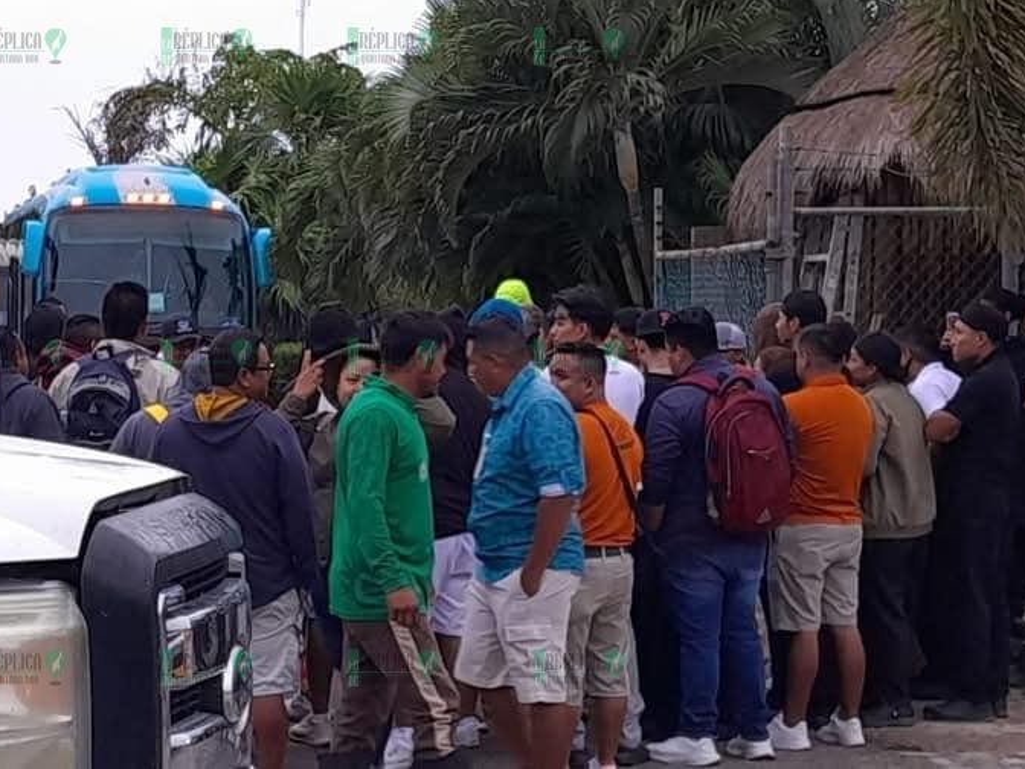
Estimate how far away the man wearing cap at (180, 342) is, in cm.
1021.1
